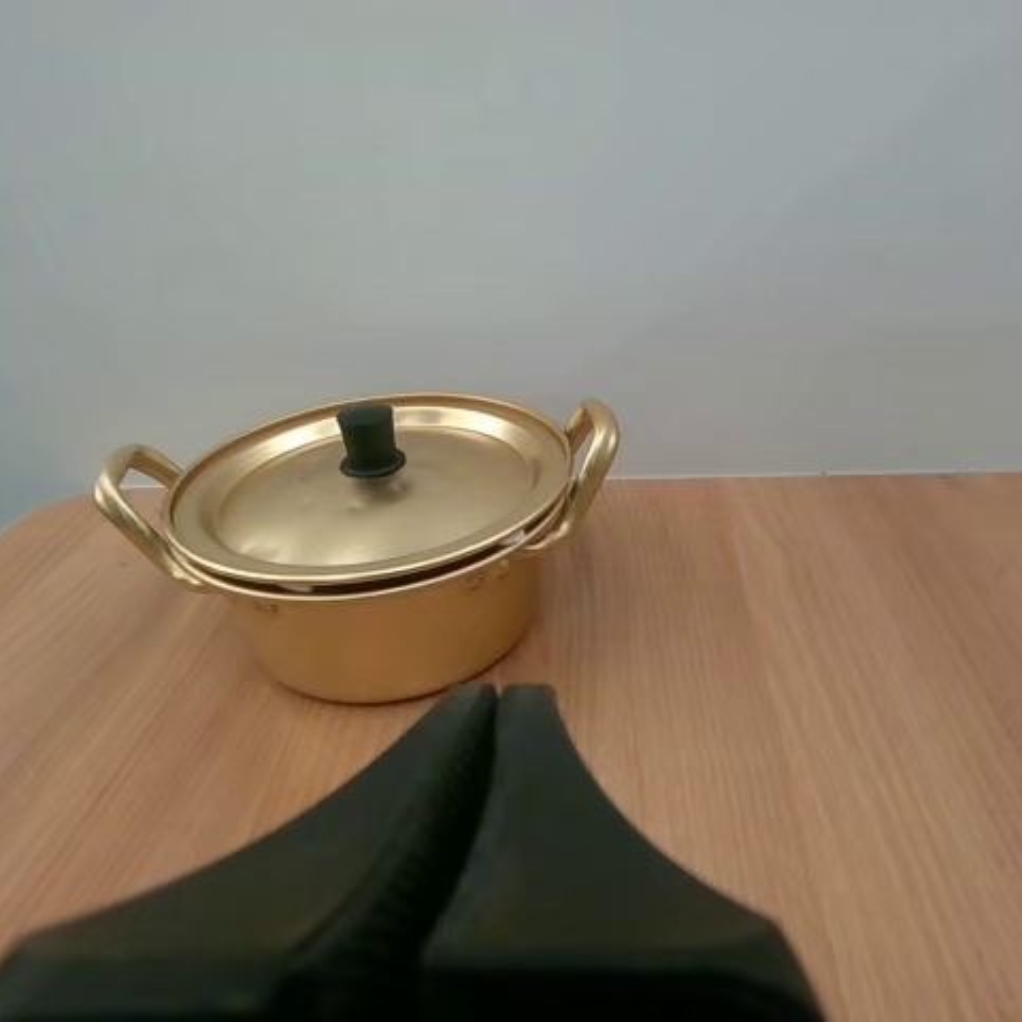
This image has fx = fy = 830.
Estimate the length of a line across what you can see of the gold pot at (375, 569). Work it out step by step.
Physical size: about 12.4 cm
Opposite edges: (344, 403), (403, 697)
Apparent size = sqrt((403 - 344)^2 + (697 - 403)^2) = 300 px
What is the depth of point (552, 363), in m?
0.47
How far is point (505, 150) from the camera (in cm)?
41.2
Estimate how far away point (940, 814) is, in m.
0.28
